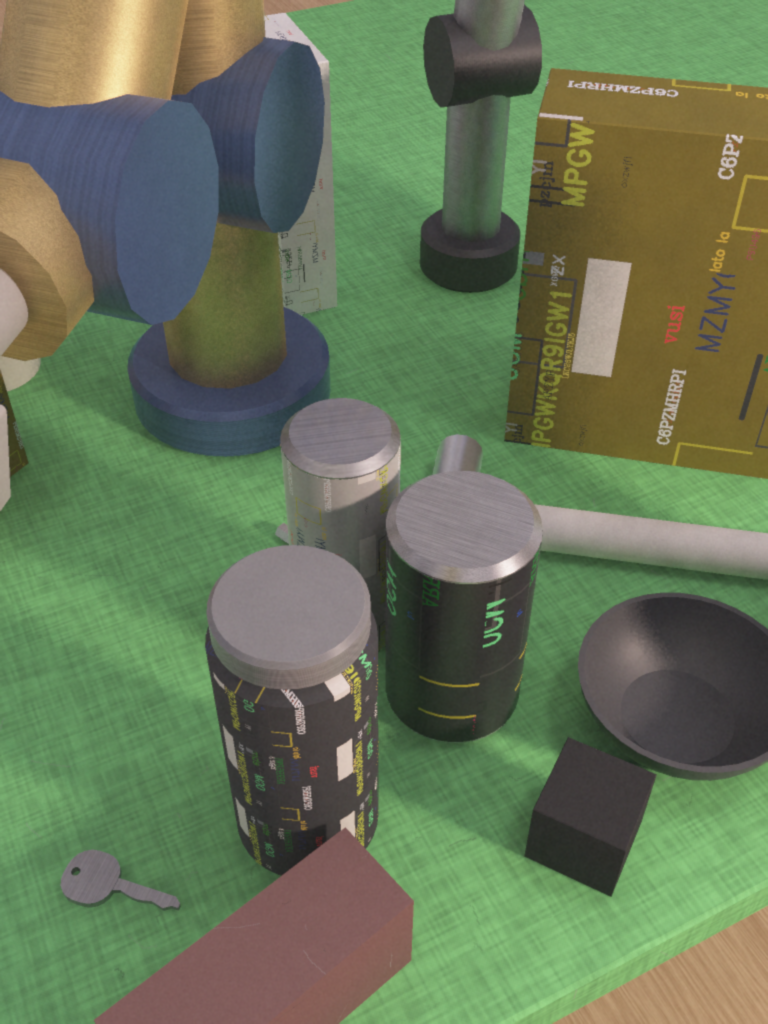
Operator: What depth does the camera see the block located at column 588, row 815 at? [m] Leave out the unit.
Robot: 0.456
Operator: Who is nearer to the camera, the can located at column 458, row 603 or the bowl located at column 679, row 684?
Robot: can
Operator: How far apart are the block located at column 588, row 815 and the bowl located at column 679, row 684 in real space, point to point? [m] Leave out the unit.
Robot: 0.118
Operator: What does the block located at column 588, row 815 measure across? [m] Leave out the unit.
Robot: 0.041
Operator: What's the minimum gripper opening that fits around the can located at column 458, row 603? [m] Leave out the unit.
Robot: 0.063
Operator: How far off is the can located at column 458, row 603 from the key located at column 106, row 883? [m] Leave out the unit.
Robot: 0.194
